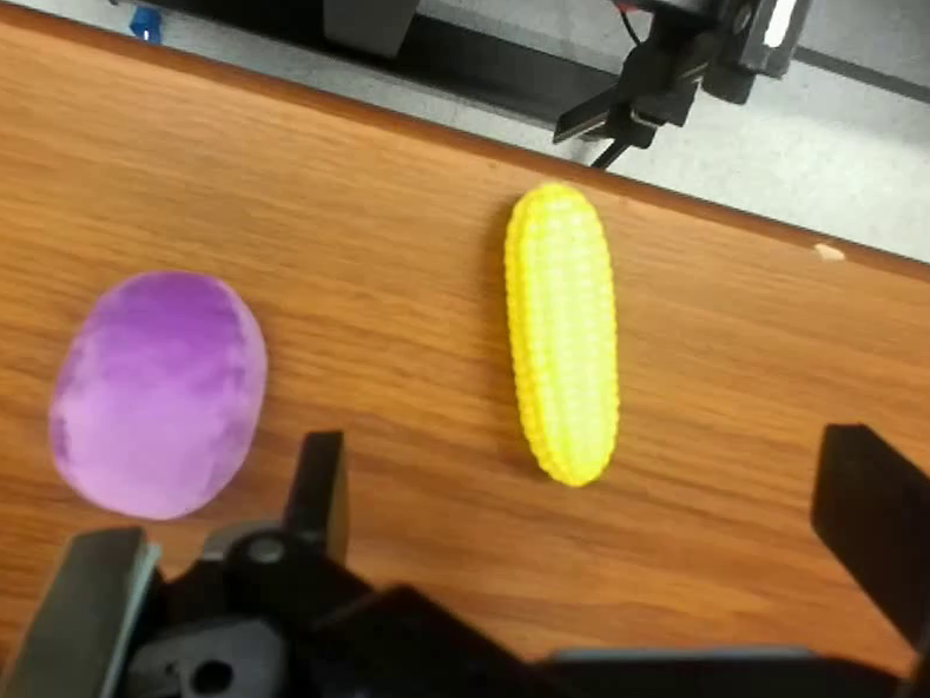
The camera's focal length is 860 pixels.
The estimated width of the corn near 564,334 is 1.4 inches.
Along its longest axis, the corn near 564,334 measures 3.9 inches.
